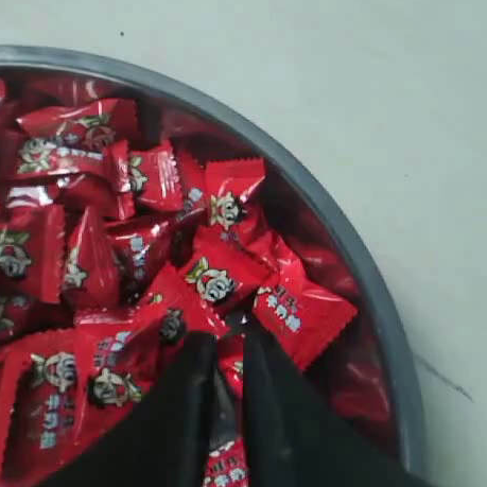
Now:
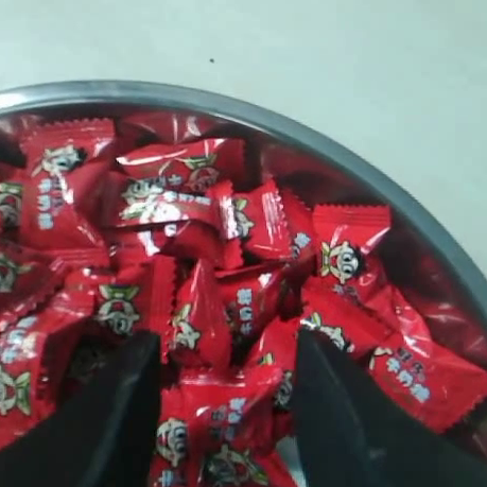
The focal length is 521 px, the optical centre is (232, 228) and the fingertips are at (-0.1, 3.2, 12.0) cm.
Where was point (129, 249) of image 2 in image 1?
[24, 200]
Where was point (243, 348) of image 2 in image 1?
[136, 291]
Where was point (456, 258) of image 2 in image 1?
[324, 204]
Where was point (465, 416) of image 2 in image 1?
[331, 342]
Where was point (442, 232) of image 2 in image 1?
[312, 181]
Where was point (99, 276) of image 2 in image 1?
out of view
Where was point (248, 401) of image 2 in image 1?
[132, 333]
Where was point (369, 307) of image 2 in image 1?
[250, 250]
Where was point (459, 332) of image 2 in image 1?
[332, 272]
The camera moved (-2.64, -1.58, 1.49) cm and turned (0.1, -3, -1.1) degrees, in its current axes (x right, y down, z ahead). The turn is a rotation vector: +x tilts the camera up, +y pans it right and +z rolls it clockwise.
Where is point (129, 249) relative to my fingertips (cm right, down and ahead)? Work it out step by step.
In image 1: (24, 200)
Lens distortion: small
With the camera's turn undone = (24, 200) rotated by (-0.1, 3, 1.1) degrees = (56, 198)
Shift in x = 56 - 129 = -73 px
Pixels from centre = 56 - 232 = -176 px
Depth = (focal length · move right - pixels from centre · move ahead) / shift = (521 · (-2.64) - (-176) · 1.49) / (-73) = (-1375.44 - (-262.24)) / (-73) = -1113.2 / (-73) = 15.2 cm
Right of the camera = (x - centre x) · depth / focal length = (129 - 232) · 15.2 / 521 = -3.0 cm
Down from the camera = (y - centre y) · depth / focal length = (249 - 228) · 15.2 / 521 = 0.6 cm
Offset = (right, down, depth) - fingertips = (-3.0, 0.6, 15.2) - (-0.1, 3.2, 12.0) = (-2.9, -2.6, 3.2) cm
Between the fingers? no
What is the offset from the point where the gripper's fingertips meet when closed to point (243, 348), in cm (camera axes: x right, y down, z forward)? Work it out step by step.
In image 1: (136, 291)
Lens distortion: small
With the camera's turn undone = (136, 291) rotated by (-0.1, 3, 1.1) degrees = (163, 290)
Shift in x = 163 - 243 = -80 px
Pixels from centre = 163 - 232 = -69 px
Depth = (focal length · move right - pixels from centre · move ahead) / shift = (521 · (-2.64) - (-69) · 1.49) / (-80) = (-1375.44 - (-102.81)) / (-80) = -1272.63 / (-80) = 15.9 cm
Right of the camera = (x - centre x) · depth / focal length = (243 - 232) · 15.9 / 521 = 0.3 cm
Down from the camera = (y - centre y) · depth / focal length = (348 - 228) · 15.9 / 521 = 3.7 cm
Offset = (right, down, depth) - fingertips = (0.3, 3.7, 15.9) - (-0.1, 3.2, 12.0) = (0.4, 0.5, 3.9) cm
Between the fingers? no
